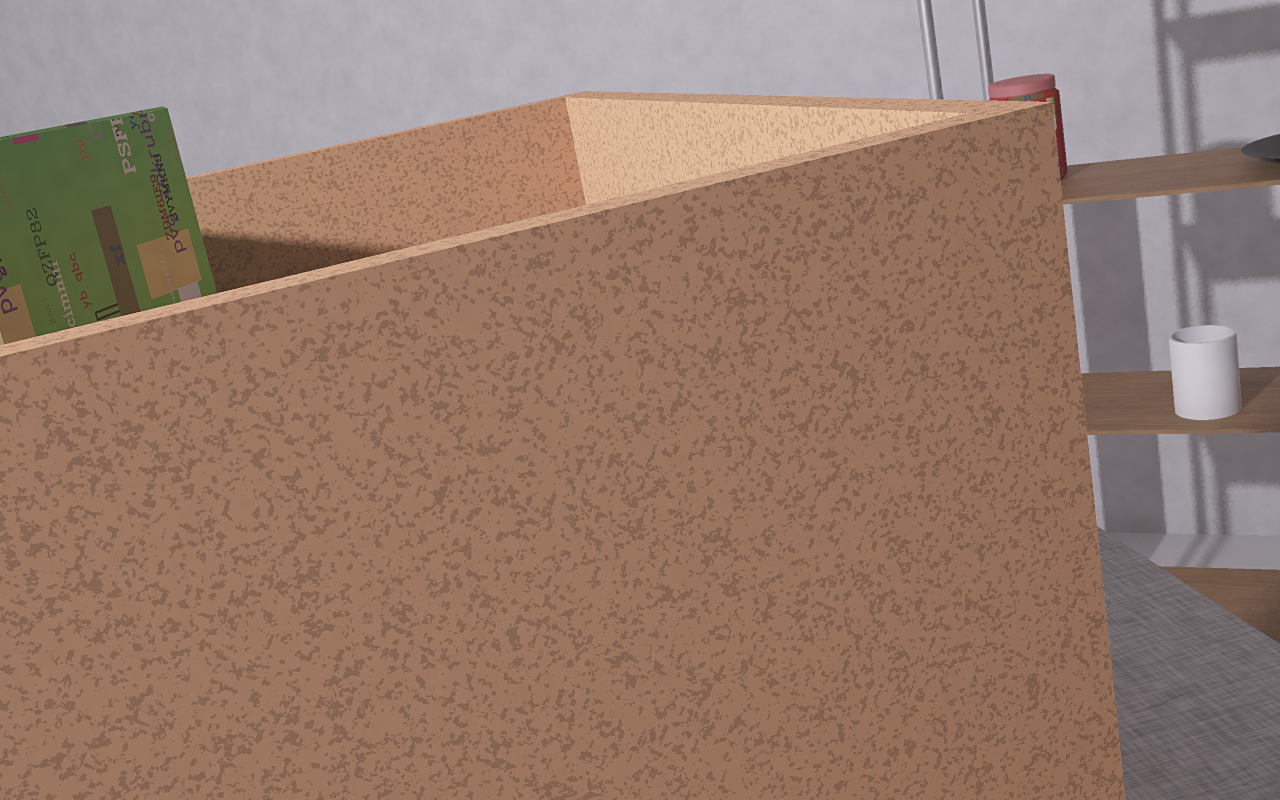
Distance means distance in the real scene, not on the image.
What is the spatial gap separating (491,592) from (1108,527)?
8.615 ft

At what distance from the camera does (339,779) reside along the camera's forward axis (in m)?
0.254

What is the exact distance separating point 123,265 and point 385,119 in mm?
2884

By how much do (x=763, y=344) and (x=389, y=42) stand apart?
9.793 feet

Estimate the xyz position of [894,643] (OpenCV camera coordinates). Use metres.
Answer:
(0.051, 0.049, 0.288)

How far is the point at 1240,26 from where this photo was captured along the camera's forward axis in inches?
91.52

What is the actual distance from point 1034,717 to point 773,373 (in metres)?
0.100

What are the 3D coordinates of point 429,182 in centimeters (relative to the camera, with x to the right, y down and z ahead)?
(-7.7, -8.0, 52.7)

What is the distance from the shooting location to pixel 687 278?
0.257 metres

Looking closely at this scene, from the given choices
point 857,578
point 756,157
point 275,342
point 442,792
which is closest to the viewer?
point 275,342

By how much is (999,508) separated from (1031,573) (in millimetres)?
17

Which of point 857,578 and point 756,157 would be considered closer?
point 857,578

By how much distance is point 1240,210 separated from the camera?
7.931ft

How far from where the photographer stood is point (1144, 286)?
2.532m

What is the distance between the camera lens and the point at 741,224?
258 mm

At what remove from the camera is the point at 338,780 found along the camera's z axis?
25.4 centimetres

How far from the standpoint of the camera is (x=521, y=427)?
252mm

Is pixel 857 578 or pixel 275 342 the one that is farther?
pixel 857 578

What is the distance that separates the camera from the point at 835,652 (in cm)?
28.4

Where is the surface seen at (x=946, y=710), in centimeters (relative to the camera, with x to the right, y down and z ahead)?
(6.3, 6.4, 29.6)

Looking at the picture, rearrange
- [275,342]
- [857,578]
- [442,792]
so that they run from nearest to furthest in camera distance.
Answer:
[275,342] < [442,792] < [857,578]

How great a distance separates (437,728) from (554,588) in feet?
0.107

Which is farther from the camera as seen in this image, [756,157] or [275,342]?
[756,157]
